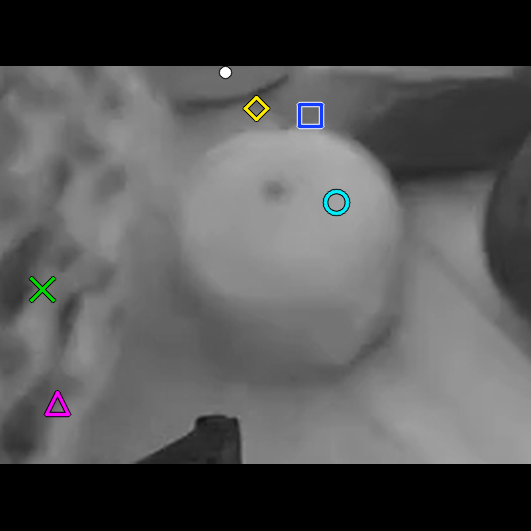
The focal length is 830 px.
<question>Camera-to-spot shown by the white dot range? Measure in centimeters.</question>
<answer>32.5</answer>
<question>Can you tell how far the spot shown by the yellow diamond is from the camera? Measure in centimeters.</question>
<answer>33.8</answer>
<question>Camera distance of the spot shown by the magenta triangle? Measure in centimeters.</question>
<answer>18.5</answer>
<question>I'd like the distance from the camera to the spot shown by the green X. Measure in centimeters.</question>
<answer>17.5</answer>
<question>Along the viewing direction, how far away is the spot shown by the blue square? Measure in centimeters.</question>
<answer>27.9</answer>
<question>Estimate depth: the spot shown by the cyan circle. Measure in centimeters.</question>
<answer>24.2</answer>
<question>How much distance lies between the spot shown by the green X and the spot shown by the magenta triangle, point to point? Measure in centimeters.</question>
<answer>2.6</answer>
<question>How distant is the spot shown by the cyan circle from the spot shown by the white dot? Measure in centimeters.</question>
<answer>10.5</answer>
